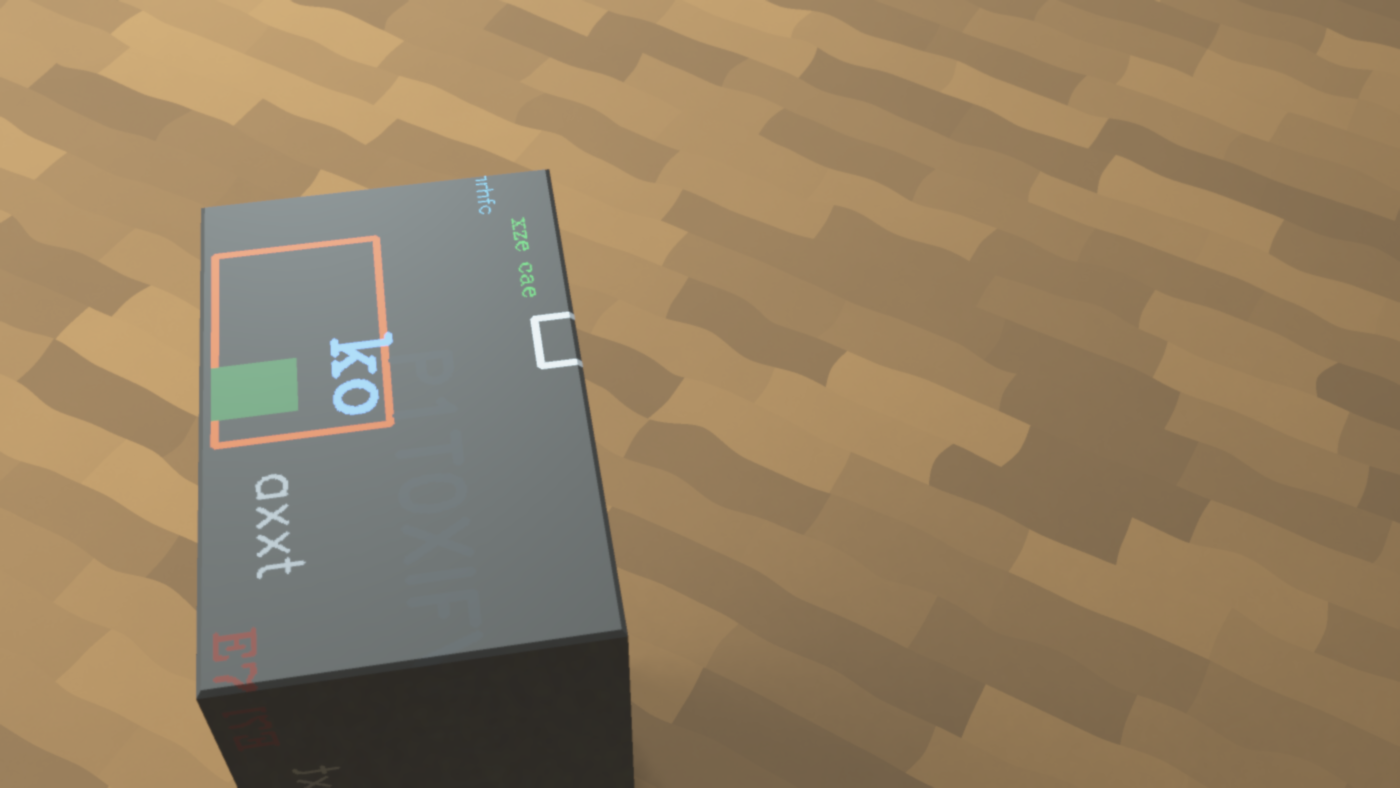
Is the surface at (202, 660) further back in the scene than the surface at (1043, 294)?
No.
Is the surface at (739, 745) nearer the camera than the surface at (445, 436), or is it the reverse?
The surface at (445, 436) is nearer.
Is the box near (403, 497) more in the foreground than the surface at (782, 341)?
Yes.
